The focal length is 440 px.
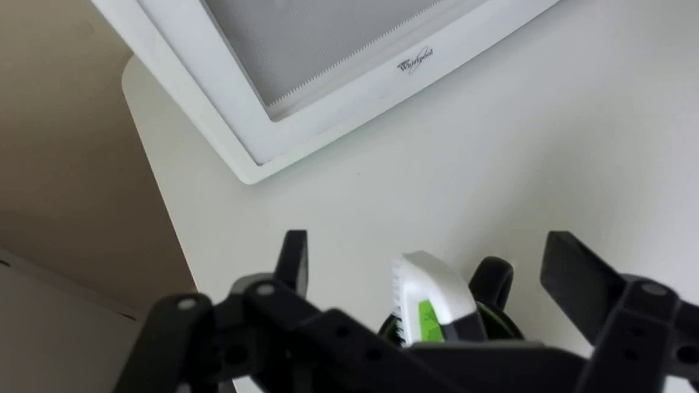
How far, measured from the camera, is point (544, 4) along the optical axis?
1.559ft

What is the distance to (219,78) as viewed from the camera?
0.361m

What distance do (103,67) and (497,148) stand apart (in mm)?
644

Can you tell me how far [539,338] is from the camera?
34.3 centimetres

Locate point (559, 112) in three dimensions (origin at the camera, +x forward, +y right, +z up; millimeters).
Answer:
(440, 208, 84)

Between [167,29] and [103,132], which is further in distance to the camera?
[103,132]

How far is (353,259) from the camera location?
0.418 meters

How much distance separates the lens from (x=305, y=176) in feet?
1.580

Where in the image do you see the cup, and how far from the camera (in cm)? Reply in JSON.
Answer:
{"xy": [493, 279], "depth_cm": 30.2}

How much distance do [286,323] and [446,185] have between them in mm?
354

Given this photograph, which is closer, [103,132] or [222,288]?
[222,288]

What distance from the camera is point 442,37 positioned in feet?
1.415

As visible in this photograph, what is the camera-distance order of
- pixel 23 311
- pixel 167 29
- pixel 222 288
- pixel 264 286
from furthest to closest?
pixel 23 311 → pixel 222 288 → pixel 167 29 → pixel 264 286

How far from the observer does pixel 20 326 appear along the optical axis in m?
0.838

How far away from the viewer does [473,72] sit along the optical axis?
1.618 feet

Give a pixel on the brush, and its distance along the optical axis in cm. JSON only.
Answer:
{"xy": [433, 286], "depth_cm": 16.8}

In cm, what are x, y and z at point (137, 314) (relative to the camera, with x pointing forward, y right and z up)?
(116.7, -57.1, -31.9)

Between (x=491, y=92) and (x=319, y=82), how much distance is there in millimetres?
190

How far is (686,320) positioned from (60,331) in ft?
3.583
